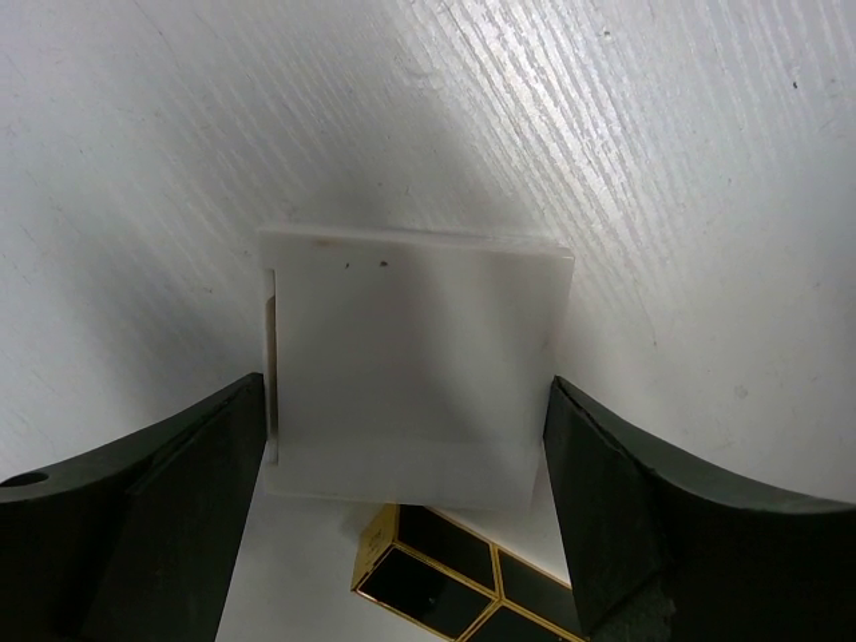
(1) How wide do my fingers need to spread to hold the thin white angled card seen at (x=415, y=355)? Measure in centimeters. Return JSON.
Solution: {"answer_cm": 7.4}
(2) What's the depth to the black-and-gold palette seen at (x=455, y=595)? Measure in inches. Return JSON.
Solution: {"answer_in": 5.9}
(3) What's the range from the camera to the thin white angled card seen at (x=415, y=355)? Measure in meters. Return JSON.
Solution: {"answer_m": 0.131}
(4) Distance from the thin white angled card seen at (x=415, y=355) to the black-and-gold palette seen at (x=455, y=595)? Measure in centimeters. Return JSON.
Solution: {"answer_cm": 7.3}
